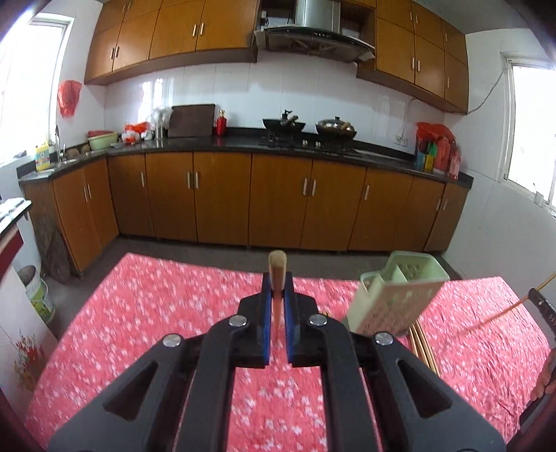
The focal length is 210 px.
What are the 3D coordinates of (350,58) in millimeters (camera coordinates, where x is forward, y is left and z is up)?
(1265, -596, 1379)

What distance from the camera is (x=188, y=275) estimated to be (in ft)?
1.294

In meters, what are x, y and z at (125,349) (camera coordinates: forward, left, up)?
(0.220, 0.228, -0.184)

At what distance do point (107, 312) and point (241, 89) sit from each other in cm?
179.7

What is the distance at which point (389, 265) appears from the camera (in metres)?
0.288

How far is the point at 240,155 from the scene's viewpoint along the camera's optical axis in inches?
48.69

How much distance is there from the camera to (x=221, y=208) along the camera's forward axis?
1393 millimetres

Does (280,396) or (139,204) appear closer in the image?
(280,396)

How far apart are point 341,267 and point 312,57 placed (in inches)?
68.77

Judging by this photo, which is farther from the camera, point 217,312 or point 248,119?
point 248,119

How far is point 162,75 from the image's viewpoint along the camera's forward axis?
1.376m

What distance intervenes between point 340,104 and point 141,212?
1852mm

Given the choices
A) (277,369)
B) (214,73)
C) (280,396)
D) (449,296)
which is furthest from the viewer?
(214,73)

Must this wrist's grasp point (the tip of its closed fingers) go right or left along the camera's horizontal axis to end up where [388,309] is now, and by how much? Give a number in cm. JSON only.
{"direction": "right", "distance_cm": 15.5}

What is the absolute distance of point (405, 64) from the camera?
1072mm

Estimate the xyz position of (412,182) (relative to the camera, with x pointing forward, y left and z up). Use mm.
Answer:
(1331, -1000, 328)

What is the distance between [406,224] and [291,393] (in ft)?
5.428

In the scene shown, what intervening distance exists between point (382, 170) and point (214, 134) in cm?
135.6

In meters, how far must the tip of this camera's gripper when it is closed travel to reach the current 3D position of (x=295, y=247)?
1.446

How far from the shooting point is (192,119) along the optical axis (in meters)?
1.538

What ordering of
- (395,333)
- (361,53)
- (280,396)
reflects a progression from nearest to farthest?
(280,396)
(395,333)
(361,53)

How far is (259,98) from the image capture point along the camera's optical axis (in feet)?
5.089

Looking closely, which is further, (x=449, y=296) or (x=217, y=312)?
(x=449, y=296)

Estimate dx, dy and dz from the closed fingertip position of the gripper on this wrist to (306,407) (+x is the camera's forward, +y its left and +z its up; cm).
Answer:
(6.7, -3.8, -19.3)

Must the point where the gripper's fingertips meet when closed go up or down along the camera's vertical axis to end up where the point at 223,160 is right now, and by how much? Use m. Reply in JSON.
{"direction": "up", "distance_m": 0.445}

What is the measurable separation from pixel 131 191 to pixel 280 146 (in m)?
1.125

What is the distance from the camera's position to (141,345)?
23.8 centimetres
